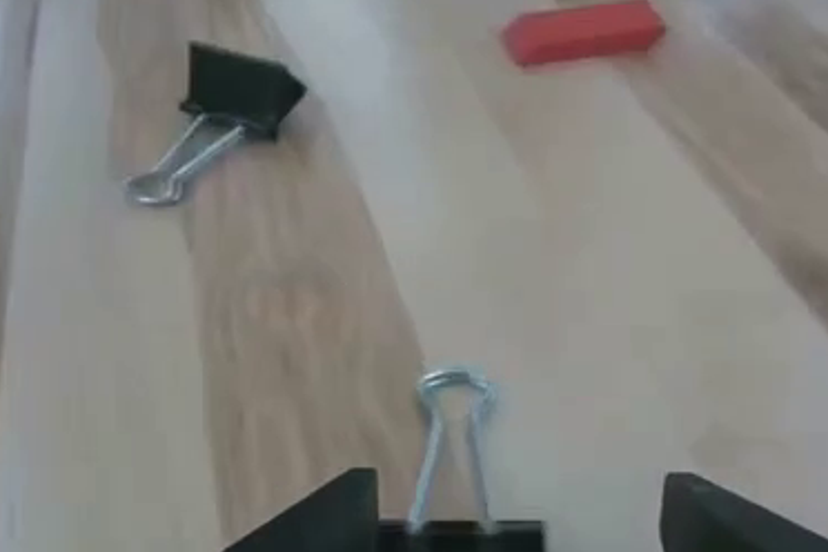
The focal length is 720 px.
**Question:** what sideways move puts the gripper in line with the flat red block?
**Answer:** Right: 30 mm

**Question:** What's the along-axis gap between the gripper tips and the flat red block?
**Answer:** 158 mm

**Question:** What is the up/down distance the TCP must travel in the tool frame to align with the flat red block?
**Answer:** Up: 77 mm

